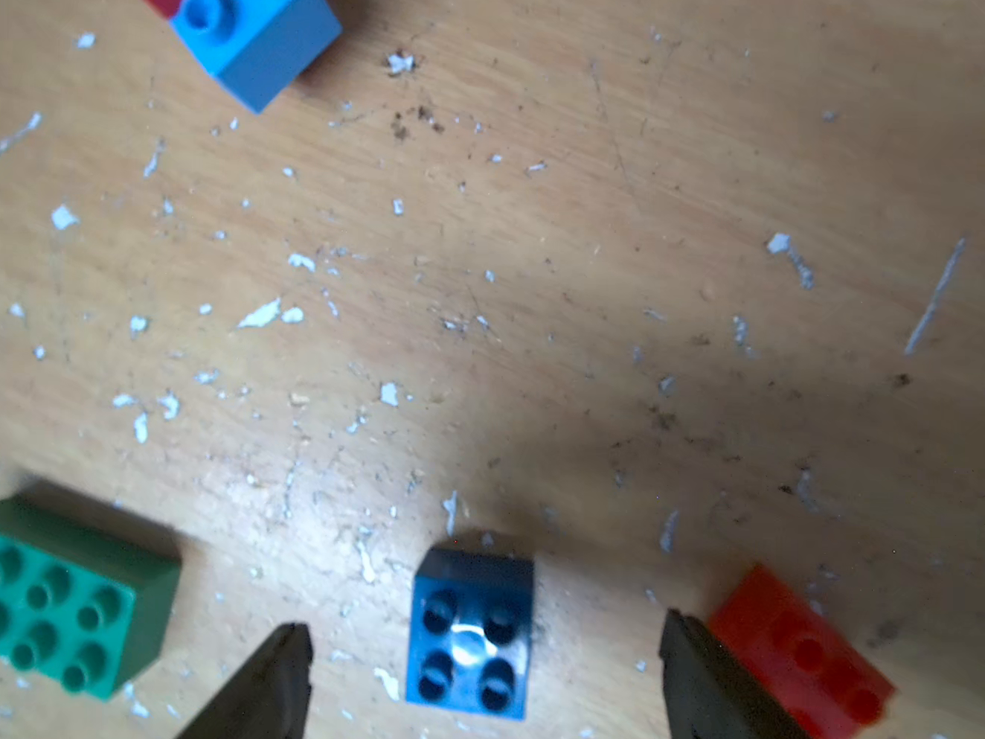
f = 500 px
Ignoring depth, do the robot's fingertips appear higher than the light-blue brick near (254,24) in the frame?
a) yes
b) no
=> b) no
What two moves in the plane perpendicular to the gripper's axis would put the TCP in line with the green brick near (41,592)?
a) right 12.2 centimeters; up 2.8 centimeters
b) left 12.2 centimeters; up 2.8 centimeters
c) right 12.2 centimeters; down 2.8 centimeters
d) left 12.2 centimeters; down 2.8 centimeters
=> d) left 12.2 centimeters; down 2.8 centimeters
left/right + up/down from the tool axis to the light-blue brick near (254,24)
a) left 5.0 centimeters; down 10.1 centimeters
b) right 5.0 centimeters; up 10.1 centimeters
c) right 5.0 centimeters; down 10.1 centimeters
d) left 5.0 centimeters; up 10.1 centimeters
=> d) left 5.0 centimeters; up 10.1 centimeters
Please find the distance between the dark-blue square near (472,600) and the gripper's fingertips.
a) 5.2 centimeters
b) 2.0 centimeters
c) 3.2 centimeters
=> c) 3.2 centimeters
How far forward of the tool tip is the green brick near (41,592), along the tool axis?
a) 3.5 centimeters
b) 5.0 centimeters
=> a) 3.5 centimeters
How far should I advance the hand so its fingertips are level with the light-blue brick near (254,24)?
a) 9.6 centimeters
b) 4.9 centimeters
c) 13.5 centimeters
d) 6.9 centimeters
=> d) 6.9 centimeters
